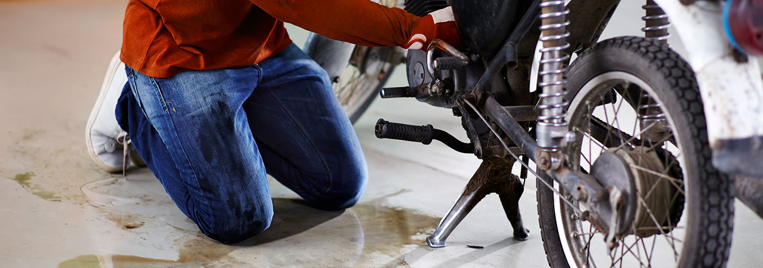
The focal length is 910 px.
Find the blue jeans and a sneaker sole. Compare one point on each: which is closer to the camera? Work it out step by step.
Blue jeans: pixel (244, 140), depth ≈ 209.4 cm
Sneaker sole: pixel (95, 112), depth ≈ 256.0 cm
Depths: 209.4 < 256.0
Answer: blue jeans
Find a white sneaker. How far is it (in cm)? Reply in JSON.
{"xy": [106, 124], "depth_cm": 255.1}
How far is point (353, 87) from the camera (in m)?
3.079
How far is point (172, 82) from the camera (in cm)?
204.2
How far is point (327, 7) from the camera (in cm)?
182.8
